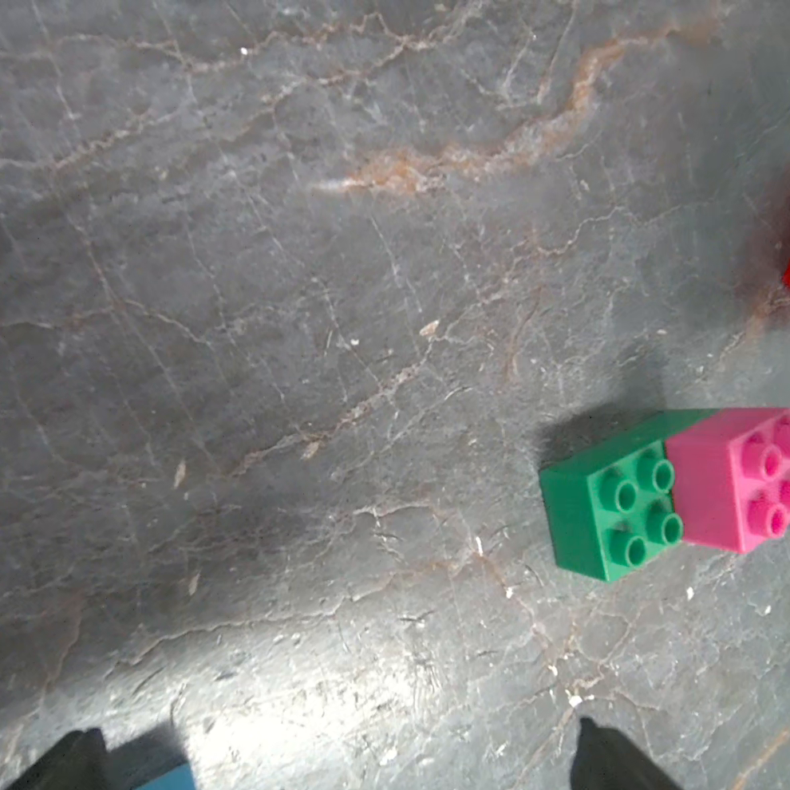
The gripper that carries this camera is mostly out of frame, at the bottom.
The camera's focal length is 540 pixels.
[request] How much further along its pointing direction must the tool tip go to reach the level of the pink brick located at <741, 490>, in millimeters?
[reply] Approximately 68 millimeters.
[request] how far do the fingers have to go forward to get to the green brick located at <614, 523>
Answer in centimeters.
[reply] Approximately 7.0 centimeters.
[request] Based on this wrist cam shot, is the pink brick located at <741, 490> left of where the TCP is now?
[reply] No.
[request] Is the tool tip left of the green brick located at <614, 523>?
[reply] Yes.
